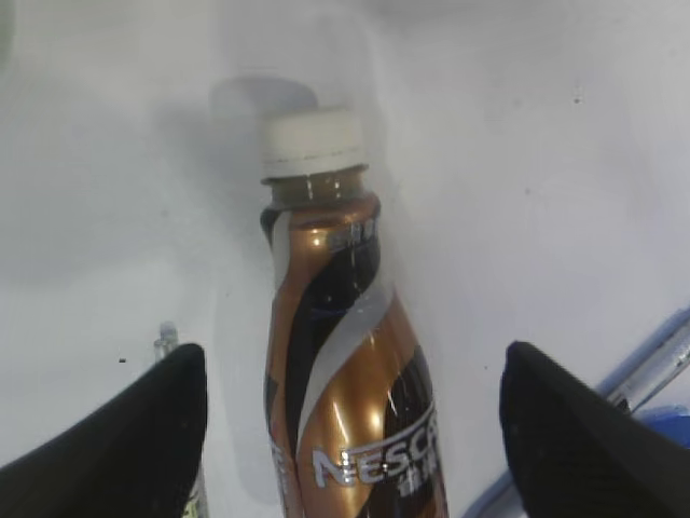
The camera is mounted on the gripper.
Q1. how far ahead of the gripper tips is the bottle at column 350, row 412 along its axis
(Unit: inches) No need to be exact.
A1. approximately 1 inch

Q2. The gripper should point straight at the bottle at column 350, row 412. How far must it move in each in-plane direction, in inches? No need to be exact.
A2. left by 0 inches, then down by 1 inch

